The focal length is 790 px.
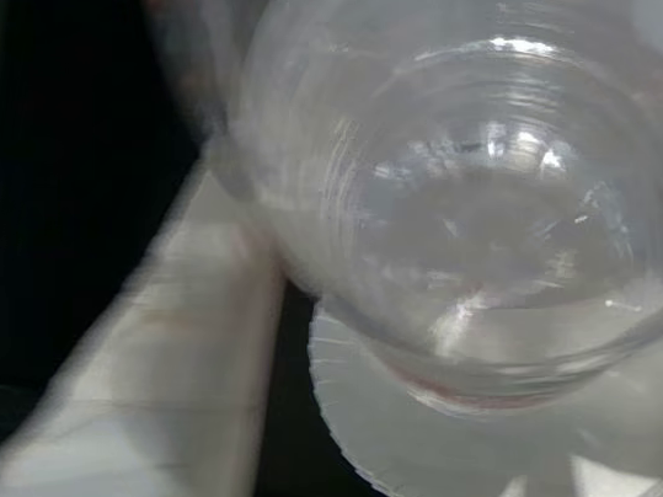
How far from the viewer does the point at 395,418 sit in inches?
7.22

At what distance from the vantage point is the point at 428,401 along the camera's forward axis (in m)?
0.186

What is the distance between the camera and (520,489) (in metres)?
0.174

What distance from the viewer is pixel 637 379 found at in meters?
0.179

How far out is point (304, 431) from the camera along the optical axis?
196mm

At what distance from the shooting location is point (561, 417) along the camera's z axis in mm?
179

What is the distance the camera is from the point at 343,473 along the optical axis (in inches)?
7.55

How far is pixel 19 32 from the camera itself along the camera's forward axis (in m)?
0.155

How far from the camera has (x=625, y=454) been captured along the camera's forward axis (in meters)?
0.174
